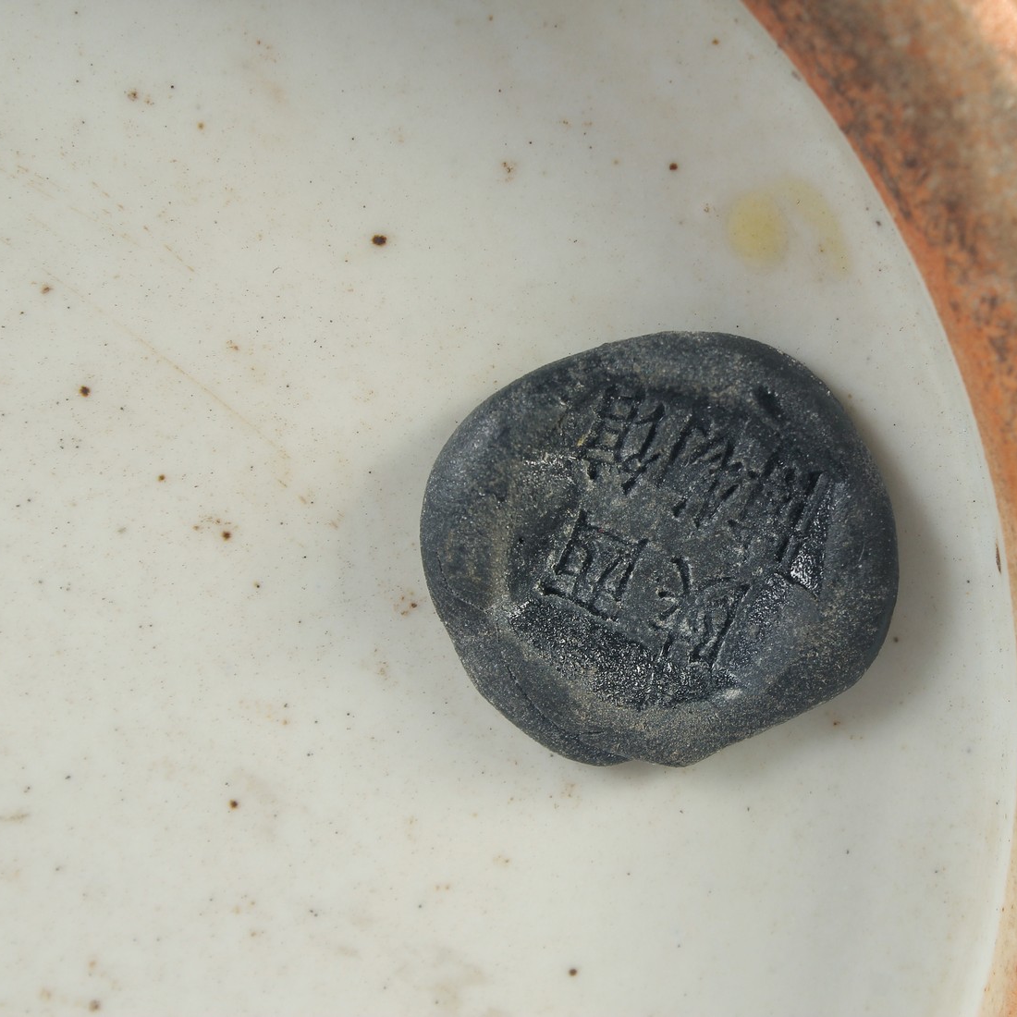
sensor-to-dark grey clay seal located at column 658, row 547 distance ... 58mm.
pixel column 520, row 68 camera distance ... 57mm.
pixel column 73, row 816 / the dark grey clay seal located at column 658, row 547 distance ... 31mm.
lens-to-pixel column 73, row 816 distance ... 66mm.
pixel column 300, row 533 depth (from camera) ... 64mm.
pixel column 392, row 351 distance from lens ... 61mm.
